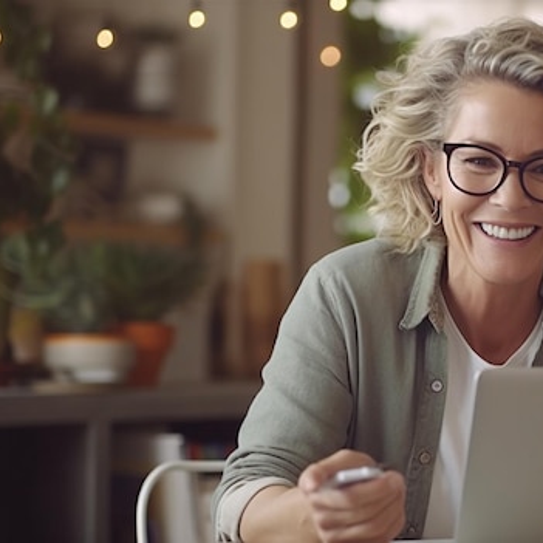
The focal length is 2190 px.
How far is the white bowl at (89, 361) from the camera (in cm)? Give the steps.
Opposite edges: (43, 358), (135, 358)
Real size ≈ 19.8 cm
Apparent size = 135 − 43 = 92 px
Depth = focal length × real size ÷ apparent size = 2190 × 19.8 ÷ 92 = 471.3 cm
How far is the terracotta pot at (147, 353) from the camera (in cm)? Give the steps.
Opposite edges: (146, 321), (146, 386)
Real size ≈ 14.8 cm
Apparent size = 386 − 321 = 65 px
Depth = focal length × real size ÷ apparent size = 2190 × 14.8 ÷ 65 = 498.6 cm
